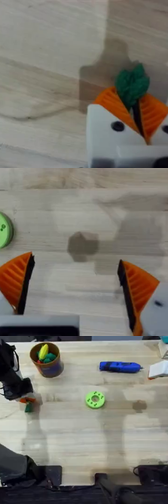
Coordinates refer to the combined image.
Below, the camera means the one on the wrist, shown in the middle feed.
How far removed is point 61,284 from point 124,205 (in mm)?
227

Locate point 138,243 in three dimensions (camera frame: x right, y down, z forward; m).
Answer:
(0.116, -0.018, 0.368)

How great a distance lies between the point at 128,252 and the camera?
1.224ft

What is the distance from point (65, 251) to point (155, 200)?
8.57 inches

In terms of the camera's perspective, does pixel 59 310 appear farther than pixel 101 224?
Yes

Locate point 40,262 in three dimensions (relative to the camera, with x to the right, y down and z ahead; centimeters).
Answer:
(-10.4, 2.6, 39.8)

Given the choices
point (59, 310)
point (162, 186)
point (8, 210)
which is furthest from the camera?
point (59, 310)

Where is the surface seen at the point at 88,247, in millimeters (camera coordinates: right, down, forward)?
(9, -11, 380)

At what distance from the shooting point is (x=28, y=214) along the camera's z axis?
0.377 metres

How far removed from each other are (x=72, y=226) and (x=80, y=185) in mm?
86

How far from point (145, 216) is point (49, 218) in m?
0.203

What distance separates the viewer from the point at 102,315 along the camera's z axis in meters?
0.409

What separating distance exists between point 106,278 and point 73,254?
9.3 cm

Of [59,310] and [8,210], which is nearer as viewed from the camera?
[8,210]

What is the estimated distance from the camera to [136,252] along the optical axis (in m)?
0.372

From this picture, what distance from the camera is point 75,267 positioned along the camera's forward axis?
15.44 inches

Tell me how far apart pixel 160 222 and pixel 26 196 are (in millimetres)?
291

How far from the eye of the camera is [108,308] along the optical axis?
1.327 feet

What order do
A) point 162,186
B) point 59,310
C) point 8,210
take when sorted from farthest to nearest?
1. point 59,310
2. point 8,210
3. point 162,186

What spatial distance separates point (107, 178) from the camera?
1.141 feet

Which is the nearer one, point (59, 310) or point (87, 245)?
point (87, 245)

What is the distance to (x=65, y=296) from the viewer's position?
16.09 inches

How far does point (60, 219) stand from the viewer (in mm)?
373
